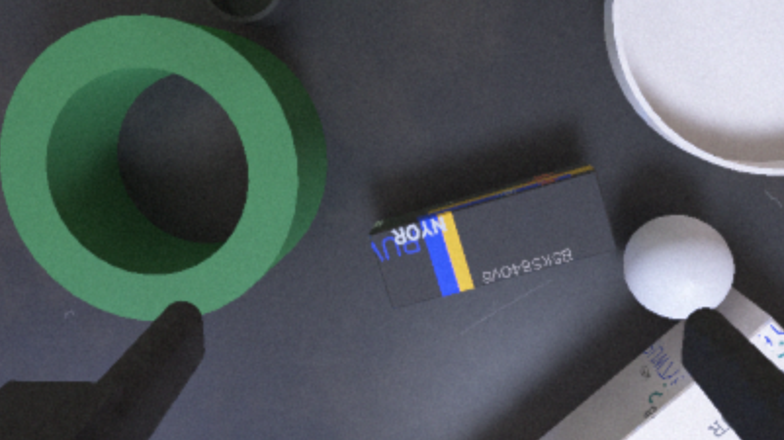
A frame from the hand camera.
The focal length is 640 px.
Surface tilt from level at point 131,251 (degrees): 90 deg
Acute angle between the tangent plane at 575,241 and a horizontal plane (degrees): 0 deg
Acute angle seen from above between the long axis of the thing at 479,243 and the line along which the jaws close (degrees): 18 deg
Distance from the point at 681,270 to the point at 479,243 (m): 0.073 meters
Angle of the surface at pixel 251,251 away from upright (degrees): 90 deg
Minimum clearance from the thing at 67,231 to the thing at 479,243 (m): 0.026 meters
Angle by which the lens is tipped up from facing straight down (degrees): 14 deg
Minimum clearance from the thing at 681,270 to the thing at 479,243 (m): 0.005 meters
